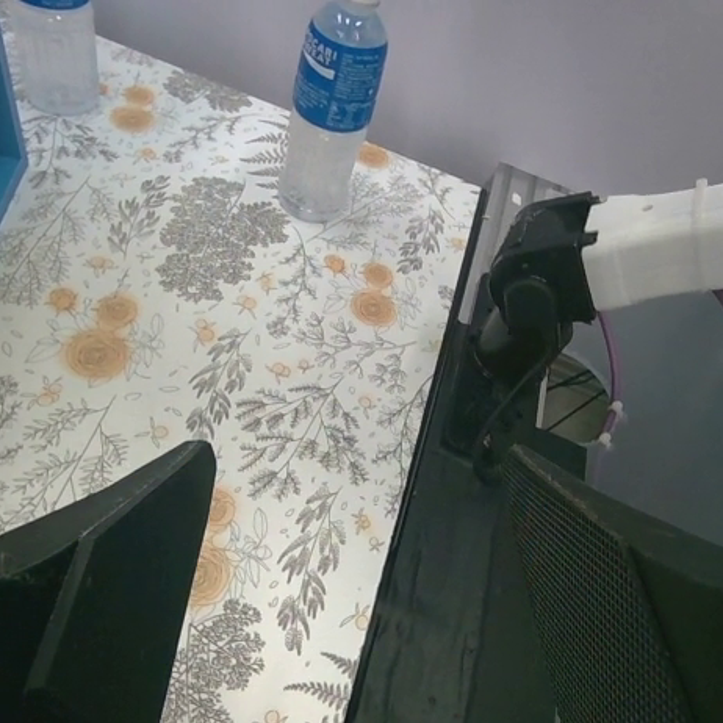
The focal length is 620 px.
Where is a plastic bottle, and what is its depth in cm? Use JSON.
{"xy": [53, 30], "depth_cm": 50.3}
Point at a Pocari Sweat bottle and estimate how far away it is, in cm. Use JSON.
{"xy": [343, 58], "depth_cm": 44.3}
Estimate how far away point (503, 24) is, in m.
0.58
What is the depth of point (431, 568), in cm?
40.1
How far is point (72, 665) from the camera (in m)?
0.08
